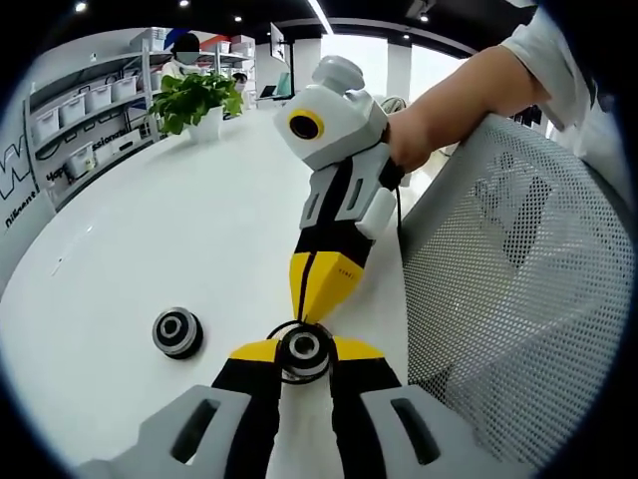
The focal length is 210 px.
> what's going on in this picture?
a gripper with yellow tips holds a small round metal part over a white table while a person's hand guides a second yellow-tipped gripper toward it, with another similar part lying nearby.
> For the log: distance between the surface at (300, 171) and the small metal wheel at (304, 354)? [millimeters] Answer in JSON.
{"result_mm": 330}
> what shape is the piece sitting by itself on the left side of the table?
round, like a short cylinder
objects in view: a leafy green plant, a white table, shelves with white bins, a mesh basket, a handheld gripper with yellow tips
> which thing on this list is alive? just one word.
plant
